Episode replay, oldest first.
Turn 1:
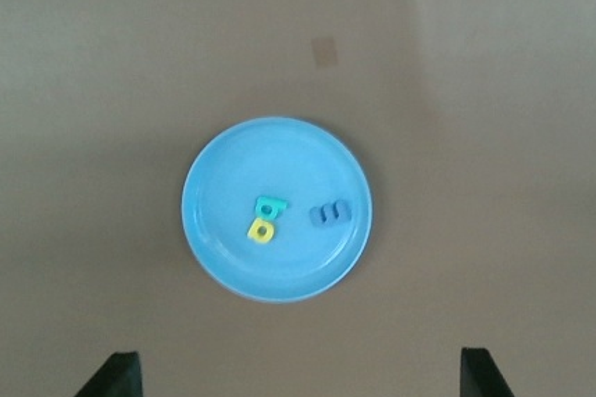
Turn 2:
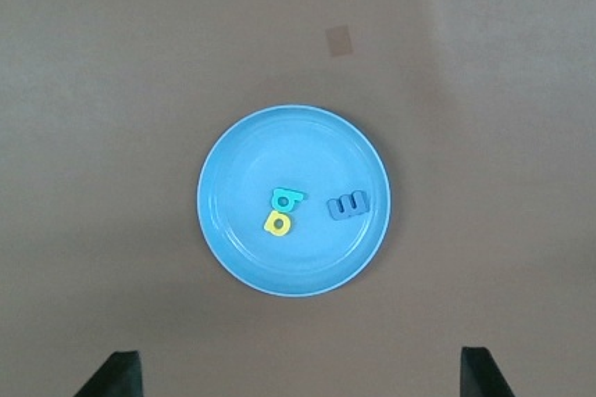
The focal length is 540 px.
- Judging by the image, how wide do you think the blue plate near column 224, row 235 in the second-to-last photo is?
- Edge to edge, the blue plate near column 224, row 235 in the second-to-last photo spans 19.9 centimetres.
